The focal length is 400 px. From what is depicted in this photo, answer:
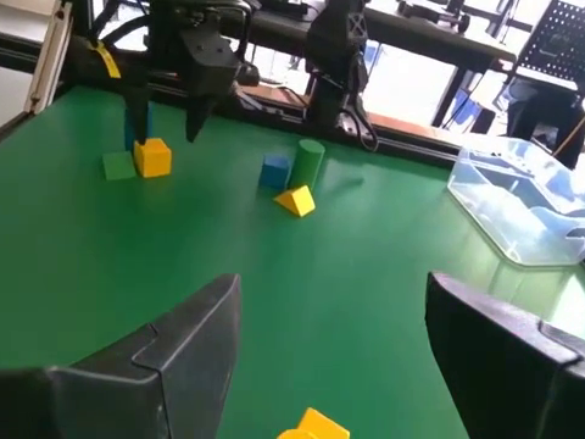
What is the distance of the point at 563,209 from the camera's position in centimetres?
55.9

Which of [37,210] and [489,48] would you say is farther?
[489,48]

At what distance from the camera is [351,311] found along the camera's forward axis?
35.3cm

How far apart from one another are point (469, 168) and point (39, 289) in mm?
516

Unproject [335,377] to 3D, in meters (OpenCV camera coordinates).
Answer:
(0.033, 0.120, 0.298)

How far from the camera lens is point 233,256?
1.218 ft

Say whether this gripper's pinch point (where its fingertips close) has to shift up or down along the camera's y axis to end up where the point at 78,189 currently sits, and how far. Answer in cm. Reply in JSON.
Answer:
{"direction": "up", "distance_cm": 4.8}

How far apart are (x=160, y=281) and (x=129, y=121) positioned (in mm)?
198

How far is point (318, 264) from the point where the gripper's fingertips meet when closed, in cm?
28.4

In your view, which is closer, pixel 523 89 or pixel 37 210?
pixel 37 210

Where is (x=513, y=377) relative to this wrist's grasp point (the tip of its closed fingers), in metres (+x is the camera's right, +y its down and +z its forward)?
(0.025, 0.008, -0.043)

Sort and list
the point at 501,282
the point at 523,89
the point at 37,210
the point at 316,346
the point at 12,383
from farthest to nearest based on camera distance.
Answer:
1. the point at 523,89
2. the point at 501,282
3. the point at 37,210
4. the point at 316,346
5. the point at 12,383

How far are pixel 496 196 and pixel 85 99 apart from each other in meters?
0.56

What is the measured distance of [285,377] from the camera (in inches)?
11.34

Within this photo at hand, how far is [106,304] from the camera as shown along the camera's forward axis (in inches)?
11.80

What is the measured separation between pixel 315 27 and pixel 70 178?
1.189 feet

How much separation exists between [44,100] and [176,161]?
0.19m

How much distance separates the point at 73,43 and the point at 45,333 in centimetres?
42.2

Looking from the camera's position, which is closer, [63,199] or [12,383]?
[12,383]

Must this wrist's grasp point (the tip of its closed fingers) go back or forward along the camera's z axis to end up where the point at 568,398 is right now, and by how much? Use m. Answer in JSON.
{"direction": "back", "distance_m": 0.055}

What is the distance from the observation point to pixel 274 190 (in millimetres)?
474

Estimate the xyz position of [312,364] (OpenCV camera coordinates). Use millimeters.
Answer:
(16, 111, 302)

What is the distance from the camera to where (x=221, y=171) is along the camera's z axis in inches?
18.91

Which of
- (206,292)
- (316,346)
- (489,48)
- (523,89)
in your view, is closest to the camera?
(206,292)

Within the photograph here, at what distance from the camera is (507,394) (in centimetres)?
6.8

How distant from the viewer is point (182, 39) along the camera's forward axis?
342 millimetres

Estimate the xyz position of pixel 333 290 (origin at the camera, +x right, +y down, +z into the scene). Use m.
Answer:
(0.038, 0.066, 0.368)
